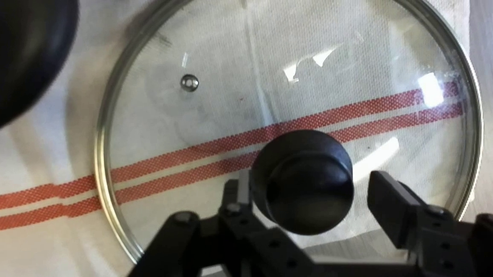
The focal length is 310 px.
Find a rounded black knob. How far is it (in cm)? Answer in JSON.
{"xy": [302, 188], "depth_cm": 16.0}
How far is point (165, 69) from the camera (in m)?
0.193
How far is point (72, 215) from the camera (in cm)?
20.6
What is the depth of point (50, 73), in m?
0.093
